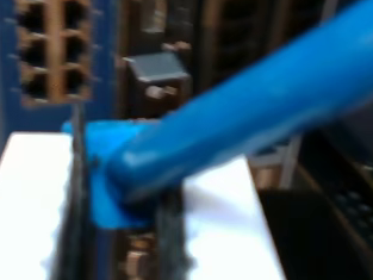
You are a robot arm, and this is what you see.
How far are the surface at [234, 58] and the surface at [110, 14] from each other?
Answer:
5.1 centimetres
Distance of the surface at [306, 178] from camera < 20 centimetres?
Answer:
no
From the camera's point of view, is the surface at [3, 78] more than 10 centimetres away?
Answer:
yes
